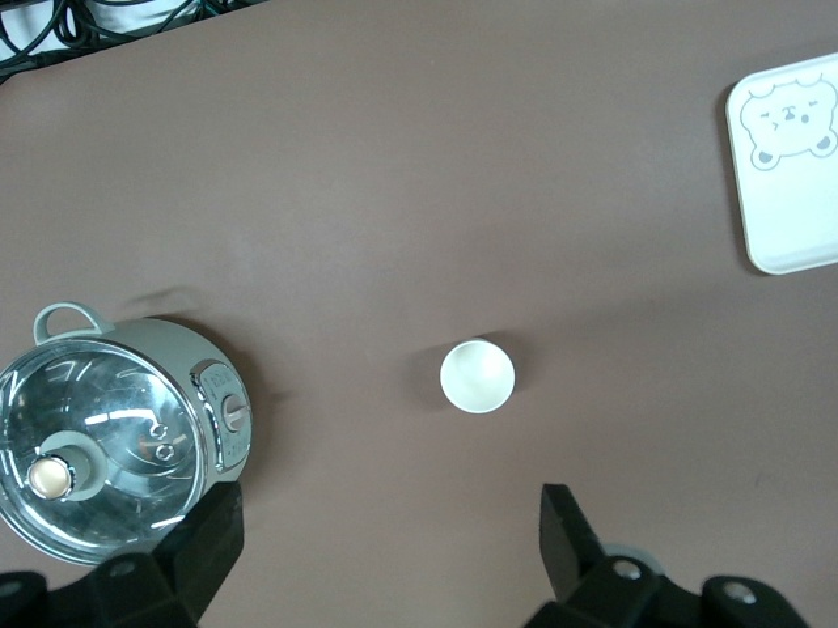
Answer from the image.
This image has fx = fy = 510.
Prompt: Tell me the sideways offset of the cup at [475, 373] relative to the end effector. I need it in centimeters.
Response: 6.7 cm right.

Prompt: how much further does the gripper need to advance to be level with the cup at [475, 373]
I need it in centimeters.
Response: 38.4 cm.

